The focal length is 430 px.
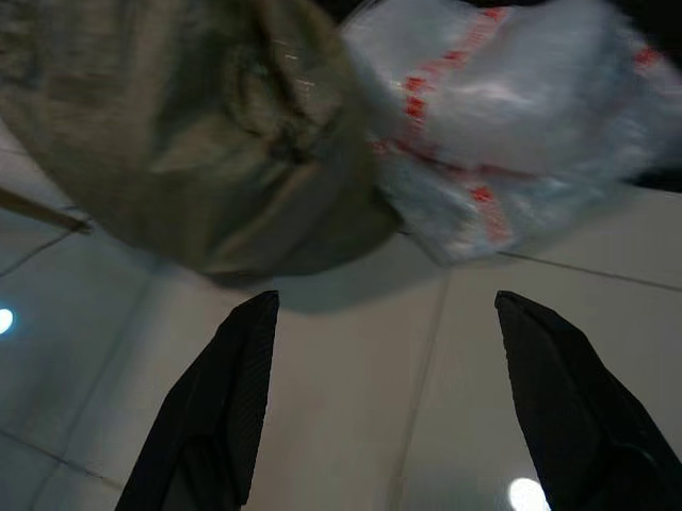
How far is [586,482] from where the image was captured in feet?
0.24

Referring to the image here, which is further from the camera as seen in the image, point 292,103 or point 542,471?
point 292,103

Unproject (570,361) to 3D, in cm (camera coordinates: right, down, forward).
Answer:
(4.2, 2.1, 8.0)

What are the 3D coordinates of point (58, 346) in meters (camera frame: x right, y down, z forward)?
(-0.562, 0.189, 0.840)

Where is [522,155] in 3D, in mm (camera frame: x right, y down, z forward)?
(251, -133, 600)

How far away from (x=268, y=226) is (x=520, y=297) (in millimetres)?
506

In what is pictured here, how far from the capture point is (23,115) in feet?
1.81

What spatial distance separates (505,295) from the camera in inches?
4.80

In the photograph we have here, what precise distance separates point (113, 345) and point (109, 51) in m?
0.56

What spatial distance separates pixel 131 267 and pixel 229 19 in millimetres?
562

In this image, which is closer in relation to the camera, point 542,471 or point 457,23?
point 542,471

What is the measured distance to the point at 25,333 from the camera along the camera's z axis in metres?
0.86

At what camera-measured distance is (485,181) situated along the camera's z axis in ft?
2.30

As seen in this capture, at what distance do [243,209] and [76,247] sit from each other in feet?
1.80

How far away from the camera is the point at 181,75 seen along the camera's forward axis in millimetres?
496

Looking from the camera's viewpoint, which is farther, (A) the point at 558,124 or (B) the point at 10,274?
(B) the point at 10,274

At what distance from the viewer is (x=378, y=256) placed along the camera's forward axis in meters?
0.80

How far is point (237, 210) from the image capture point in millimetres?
568

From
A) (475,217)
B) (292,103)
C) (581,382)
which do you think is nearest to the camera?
(581,382)

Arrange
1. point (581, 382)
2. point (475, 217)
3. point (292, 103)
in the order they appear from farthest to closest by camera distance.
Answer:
point (475, 217), point (292, 103), point (581, 382)

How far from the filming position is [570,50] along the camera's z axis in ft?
1.82

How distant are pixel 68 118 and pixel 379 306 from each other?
21.02 inches

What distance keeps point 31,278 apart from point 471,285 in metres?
0.89
